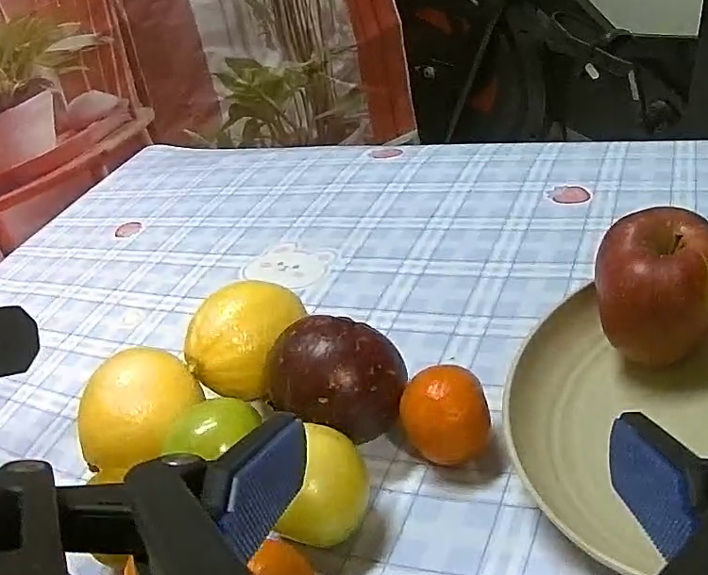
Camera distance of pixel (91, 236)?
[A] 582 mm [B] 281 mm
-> [A] 582 mm
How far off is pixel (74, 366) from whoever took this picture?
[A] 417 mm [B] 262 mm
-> [A] 417 mm
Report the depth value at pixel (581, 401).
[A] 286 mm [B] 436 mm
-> [A] 286 mm
